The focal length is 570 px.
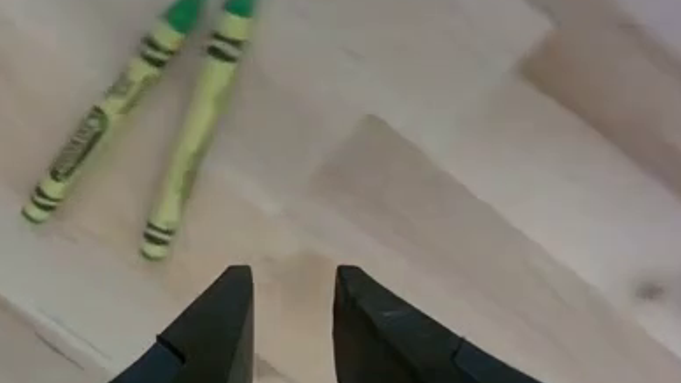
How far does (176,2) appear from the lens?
0.463ft

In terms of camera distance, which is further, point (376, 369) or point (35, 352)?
point (35, 352)

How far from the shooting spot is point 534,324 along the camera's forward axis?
0.582ft

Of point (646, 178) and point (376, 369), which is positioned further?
point (646, 178)

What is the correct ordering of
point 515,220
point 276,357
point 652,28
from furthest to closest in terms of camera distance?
1. point 276,357
2. point 515,220
3. point 652,28

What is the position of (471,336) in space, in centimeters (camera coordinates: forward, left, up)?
(18.1, -3.9, -4.4)

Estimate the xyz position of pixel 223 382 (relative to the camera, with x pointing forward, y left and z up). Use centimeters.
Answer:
(6.2, 1.3, -2.1)

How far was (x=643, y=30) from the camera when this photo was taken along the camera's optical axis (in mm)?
144

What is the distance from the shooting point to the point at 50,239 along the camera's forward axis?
0.575ft

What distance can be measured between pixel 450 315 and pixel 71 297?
125 millimetres

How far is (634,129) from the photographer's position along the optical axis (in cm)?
15.4

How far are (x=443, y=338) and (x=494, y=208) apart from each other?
0.090 m

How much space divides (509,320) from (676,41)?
0.085m

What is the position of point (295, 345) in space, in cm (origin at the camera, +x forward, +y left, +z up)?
(18.6, 1.5, -5.0)

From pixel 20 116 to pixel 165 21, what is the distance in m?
0.058

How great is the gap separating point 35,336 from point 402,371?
17.0 cm

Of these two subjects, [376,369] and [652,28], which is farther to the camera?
[652,28]

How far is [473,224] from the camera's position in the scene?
6.54 inches

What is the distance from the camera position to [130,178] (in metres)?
0.165

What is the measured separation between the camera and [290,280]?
0.176 meters

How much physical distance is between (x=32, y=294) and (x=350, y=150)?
122 mm

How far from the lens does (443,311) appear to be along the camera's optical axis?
17.8cm

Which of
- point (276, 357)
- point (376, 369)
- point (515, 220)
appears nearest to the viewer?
point (376, 369)
